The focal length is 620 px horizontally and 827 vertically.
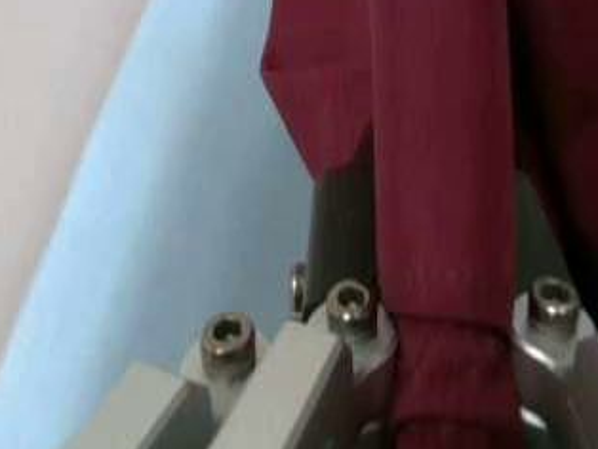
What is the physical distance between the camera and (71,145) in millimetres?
613

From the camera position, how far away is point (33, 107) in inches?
23.01

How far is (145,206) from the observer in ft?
1.765

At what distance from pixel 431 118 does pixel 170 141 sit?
1.578ft

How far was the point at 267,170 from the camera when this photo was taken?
25.07 inches

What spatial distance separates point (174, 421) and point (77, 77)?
1.942 ft

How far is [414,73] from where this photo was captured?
0.106 m

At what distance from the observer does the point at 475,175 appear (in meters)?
0.102

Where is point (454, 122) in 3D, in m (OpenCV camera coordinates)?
(0.027, -0.013, 0.103)

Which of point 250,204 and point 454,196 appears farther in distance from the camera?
point 250,204

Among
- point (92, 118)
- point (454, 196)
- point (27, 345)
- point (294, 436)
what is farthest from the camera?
point (92, 118)

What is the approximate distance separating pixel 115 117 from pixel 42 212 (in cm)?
9.1

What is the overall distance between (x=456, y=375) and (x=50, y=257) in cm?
49.9

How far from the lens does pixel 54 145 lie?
599mm

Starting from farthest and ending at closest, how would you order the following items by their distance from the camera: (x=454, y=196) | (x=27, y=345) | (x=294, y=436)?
(x=27, y=345), (x=454, y=196), (x=294, y=436)

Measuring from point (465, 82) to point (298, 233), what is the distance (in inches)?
22.12

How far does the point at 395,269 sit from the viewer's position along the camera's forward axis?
105 mm

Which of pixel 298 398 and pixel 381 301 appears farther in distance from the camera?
pixel 381 301

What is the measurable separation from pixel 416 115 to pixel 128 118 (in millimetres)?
512

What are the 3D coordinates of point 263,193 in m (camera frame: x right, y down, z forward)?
(-0.034, -0.025, 0.631)

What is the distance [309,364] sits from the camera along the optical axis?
83 mm

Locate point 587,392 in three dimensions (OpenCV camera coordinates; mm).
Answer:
(42, 18, 87)

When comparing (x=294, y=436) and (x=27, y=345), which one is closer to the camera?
(x=294, y=436)
